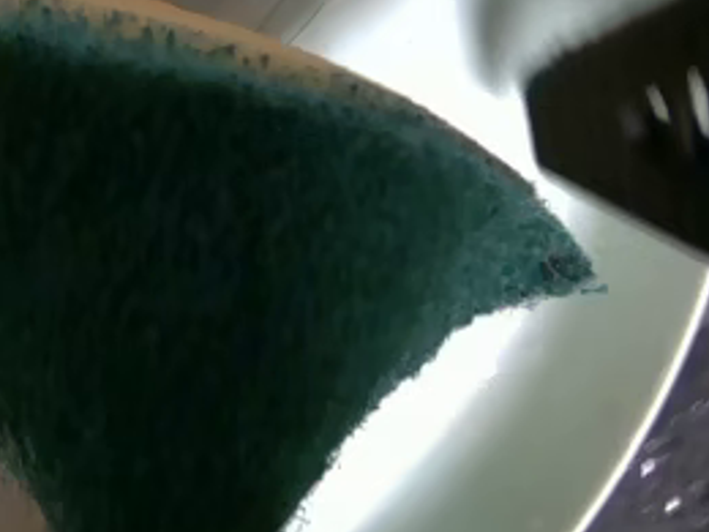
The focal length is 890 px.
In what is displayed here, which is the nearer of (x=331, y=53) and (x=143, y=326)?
(x=143, y=326)

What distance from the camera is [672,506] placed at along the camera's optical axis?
7.06 inches

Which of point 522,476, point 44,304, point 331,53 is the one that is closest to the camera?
point 44,304

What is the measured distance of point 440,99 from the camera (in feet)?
0.416

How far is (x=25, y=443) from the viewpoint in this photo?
0.214 ft

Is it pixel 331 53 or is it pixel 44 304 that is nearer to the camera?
pixel 44 304

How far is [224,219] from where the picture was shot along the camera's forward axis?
65 millimetres

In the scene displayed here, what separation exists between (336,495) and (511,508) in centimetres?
3.4

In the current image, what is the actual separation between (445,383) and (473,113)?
1.67 inches

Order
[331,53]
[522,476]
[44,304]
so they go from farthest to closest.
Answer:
[522,476] → [331,53] → [44,304]

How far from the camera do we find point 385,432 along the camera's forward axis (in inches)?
5.62

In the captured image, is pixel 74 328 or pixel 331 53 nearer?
pixel 74 328

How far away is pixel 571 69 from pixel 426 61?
0.023m

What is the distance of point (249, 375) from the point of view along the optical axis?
67mm

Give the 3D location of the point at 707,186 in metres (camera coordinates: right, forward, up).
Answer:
(0.035, 0.101, 0.008)

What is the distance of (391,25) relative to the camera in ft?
0.391

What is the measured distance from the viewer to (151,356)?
2.55 inches

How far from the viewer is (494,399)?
0.151 metres

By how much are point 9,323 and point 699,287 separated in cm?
12.8

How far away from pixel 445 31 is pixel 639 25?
0.100 ft

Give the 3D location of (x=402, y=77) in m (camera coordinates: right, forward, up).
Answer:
(0.006, 0.123, 0.025)

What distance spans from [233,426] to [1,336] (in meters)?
0.019

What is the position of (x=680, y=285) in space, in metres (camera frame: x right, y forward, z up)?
(0.052, 0.160, -0.003)
